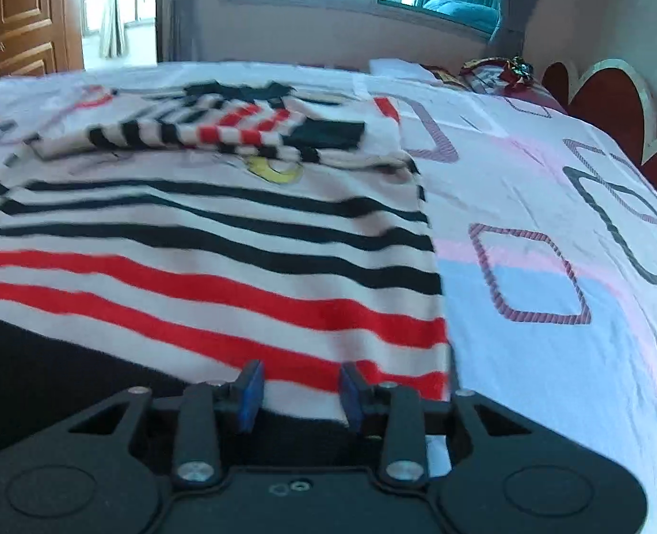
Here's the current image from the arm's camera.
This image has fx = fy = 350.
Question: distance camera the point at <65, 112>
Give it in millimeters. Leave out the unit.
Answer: 416

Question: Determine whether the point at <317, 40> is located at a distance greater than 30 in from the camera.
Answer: yes

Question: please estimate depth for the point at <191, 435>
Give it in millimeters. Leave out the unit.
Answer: 66

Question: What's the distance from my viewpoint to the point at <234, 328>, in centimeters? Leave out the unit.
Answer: 17.5

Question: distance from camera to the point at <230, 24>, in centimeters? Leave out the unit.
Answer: 164.6

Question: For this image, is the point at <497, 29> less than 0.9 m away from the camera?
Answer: no

